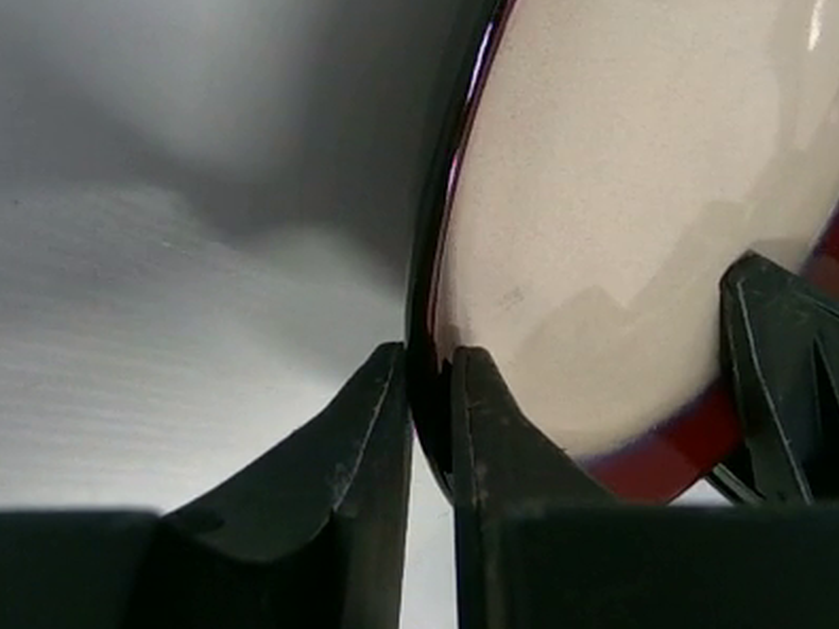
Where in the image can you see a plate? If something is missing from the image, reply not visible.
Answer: x=708, y=103
